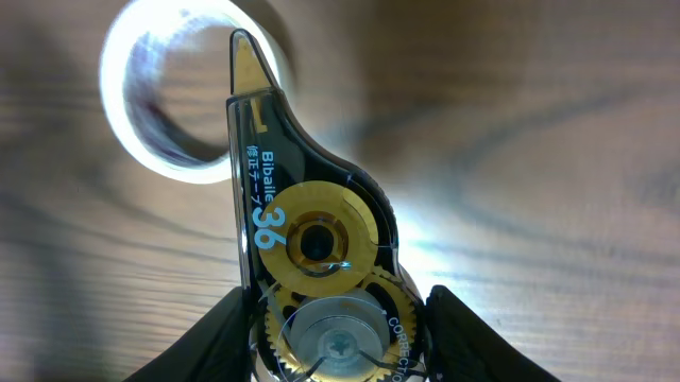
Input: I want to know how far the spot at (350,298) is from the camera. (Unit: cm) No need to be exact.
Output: 8 centimeters
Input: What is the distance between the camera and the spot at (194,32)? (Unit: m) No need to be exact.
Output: 0.19 meters
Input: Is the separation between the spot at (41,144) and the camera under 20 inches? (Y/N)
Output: Y
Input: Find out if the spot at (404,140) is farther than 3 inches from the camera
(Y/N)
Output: Y
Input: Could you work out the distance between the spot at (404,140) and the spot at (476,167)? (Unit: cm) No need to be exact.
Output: 4 centimeters
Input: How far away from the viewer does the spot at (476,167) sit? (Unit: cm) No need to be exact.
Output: 17 centimeters
